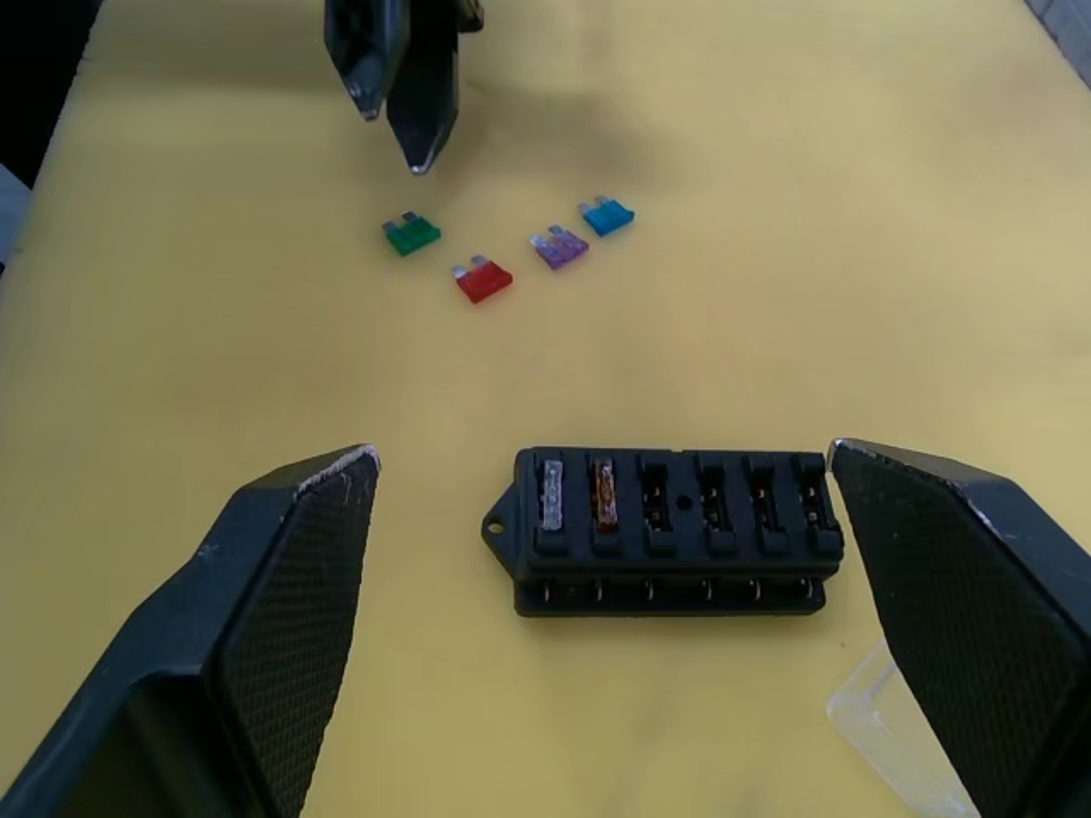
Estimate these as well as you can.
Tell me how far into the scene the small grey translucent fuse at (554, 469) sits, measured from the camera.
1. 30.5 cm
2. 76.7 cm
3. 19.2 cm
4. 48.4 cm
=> 3. 19.2 cm
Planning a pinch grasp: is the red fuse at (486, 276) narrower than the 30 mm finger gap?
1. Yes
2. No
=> 1. Yes
